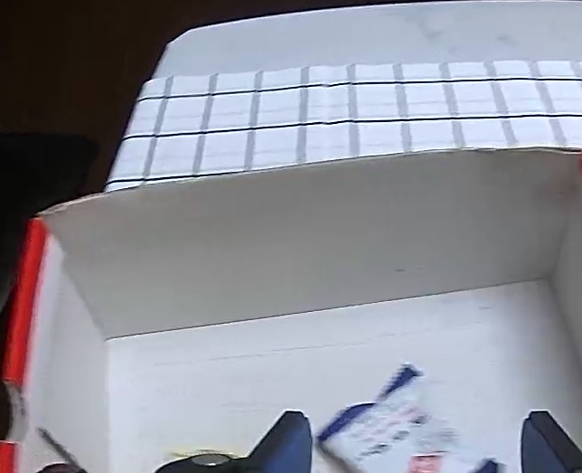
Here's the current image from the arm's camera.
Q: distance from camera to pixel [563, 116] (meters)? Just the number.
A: 0.476
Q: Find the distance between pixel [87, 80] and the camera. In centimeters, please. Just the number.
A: 181.0
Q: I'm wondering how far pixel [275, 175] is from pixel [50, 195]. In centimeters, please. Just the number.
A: 70.7
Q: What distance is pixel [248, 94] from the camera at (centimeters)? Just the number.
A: 52.5
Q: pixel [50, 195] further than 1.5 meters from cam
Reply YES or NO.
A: NO
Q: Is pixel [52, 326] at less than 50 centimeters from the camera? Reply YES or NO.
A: YES
